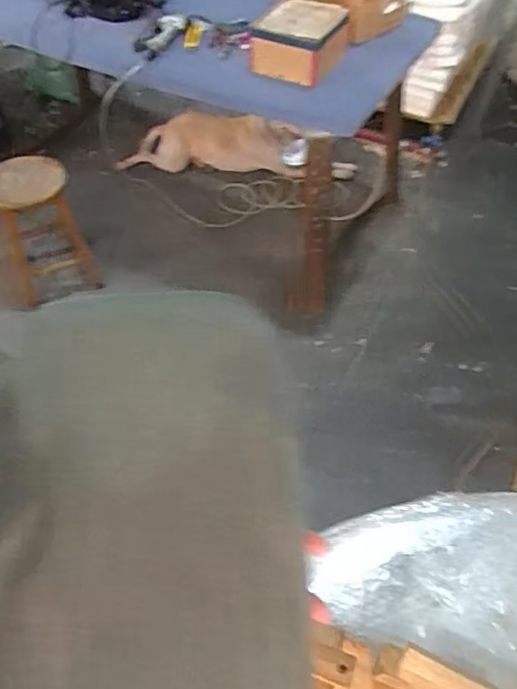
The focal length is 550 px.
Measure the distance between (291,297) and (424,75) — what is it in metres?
1.194

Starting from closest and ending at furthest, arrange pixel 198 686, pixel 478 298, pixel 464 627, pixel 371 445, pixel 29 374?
pixel 198 686 → pixel 29 374 → pixel 464 627 → pixel 371 445 → pixel 478 298

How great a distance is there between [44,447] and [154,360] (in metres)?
0.098

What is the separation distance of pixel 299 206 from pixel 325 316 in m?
0.701

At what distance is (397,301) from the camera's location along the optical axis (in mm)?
2060

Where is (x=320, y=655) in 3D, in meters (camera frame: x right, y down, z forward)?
(0.064, 0.328, 0.571)

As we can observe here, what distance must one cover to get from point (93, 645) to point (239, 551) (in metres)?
0.114

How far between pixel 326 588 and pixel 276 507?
38.4cm

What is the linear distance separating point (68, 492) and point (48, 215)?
1.964 meters

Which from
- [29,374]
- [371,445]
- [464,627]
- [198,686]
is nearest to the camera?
[198,686]

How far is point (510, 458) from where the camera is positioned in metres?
1.608

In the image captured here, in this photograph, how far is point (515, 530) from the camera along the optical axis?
73.6 cm

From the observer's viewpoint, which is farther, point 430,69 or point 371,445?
point 430,69

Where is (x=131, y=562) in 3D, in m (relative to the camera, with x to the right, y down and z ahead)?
(-0.087, 0.149, 0.365)

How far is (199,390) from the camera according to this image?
0.396m

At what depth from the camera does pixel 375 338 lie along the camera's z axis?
194.9 centimetres

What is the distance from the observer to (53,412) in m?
0.386

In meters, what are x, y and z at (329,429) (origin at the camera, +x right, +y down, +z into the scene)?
(0.220, 0.272, 1.744)

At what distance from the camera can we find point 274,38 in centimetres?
154.7

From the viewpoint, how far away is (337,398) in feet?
5.884

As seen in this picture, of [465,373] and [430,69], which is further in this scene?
[430,69]

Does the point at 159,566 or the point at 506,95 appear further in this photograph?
the point at 506,95

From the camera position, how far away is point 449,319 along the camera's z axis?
1.980 m
